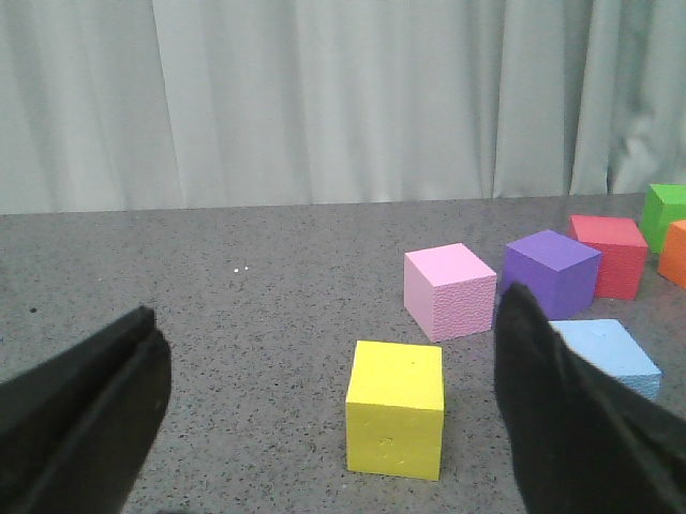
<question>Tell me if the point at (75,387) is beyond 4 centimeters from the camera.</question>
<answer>yes</answer>
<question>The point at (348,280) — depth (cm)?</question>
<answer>56.9</answer>
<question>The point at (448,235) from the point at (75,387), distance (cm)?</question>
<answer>61.0</answer>
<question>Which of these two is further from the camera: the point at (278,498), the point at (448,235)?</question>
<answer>point at (448,235)</answer>
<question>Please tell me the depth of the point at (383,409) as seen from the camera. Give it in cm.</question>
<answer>32.3</answer>
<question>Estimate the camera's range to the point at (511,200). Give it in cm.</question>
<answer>74.8</answer>
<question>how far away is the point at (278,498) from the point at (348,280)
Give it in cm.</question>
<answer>26.5</answer>
